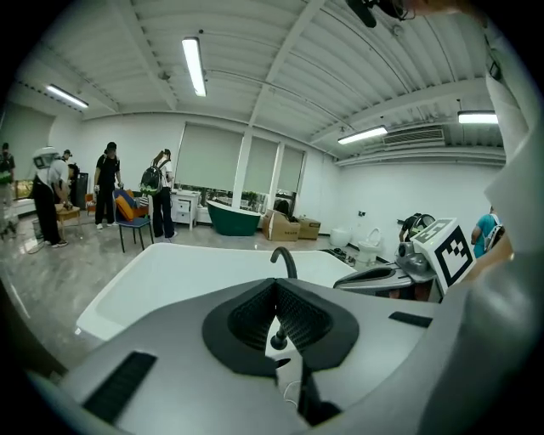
Prompt: Distance of point (280, 170) from camera < 2 m?
Response: no

Prompt: Point (252, 212) farther than the dark green tub at (232, 217) by in m? Roughly is fine. Leave out the unit.
Response: 0.5

Prompt: For the log: distance between point (323, 167) and the dark green tub at (232, 217) in m? Roughly is fine. Leave out the unit.
Response: 3.0

Prompt: how about point (294, 99), is it farther than 4 m from the camera
Response: no

Prompt: What is the true 3D distance from point (332, 111) to point (359, 184) in m? Roughly is fine. Leave out the unit.
Response: 2.2

